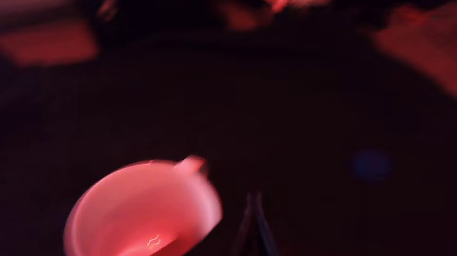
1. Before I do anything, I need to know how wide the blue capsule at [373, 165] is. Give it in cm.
4.0 centimetres.
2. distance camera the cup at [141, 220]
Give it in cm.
25.8 centimetres.
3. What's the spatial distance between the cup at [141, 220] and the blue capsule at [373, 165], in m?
0.220 metres.
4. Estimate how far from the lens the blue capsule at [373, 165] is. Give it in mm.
354 millimetres.
